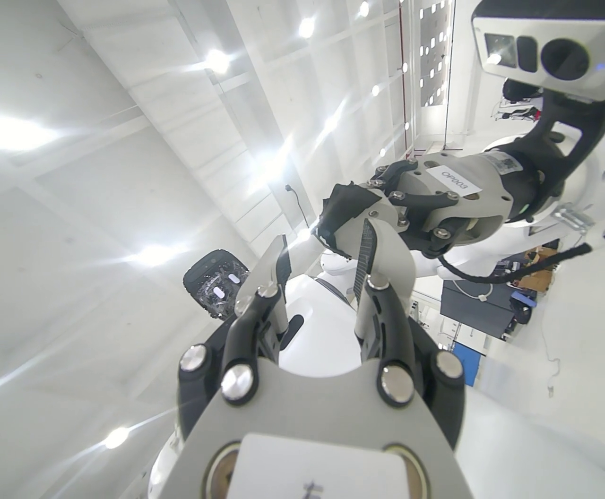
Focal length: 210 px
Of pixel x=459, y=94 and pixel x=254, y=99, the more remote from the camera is pixel x=459, y=94.
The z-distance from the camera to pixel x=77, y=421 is 2.84 meters.
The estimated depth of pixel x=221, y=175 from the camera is 3.35 meters.
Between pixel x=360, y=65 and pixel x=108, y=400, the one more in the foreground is pixel x=108, y=400.
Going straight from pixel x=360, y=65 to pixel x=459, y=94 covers 2.77 meters.
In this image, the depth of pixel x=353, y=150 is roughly 5.28 meters.
